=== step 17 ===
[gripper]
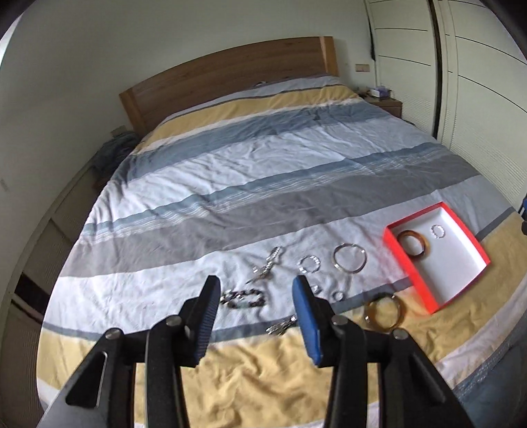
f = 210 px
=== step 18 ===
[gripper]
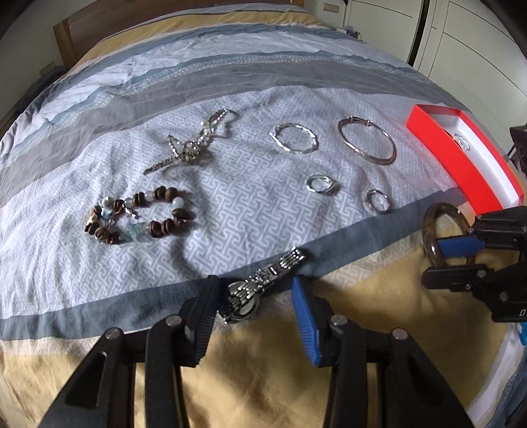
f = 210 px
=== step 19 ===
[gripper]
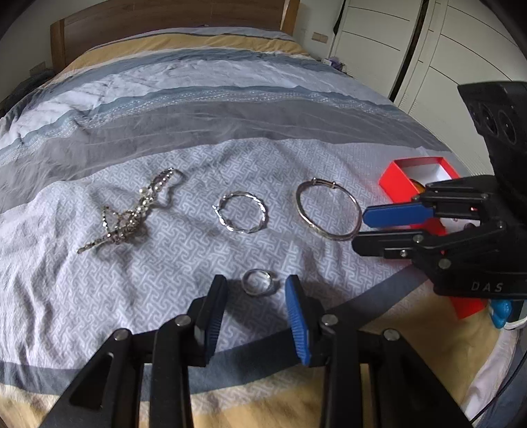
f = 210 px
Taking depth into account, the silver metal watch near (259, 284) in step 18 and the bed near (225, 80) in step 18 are 27.1 cm apart.
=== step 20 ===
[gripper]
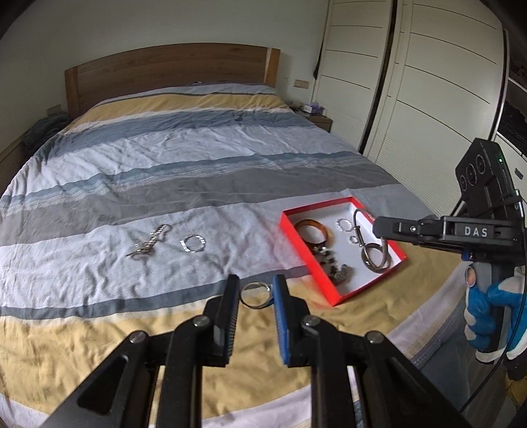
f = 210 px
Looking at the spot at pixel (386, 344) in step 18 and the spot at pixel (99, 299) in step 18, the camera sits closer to the spot at pixel (386, 344) in step 18.
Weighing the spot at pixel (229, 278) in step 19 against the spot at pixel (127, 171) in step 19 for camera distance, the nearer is the spot at pixel (229, 278) in step 19.
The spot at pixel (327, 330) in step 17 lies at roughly 7.1 cm from the camera.
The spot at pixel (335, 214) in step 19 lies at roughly 18.7 cm from the camera.
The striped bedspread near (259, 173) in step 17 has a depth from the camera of 68.9 cm.
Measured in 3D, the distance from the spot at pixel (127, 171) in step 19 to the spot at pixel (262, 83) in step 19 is 38.2 cm.
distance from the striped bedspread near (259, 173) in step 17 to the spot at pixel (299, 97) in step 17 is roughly 89.5 cm
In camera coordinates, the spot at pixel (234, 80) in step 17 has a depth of 145.3 cm.
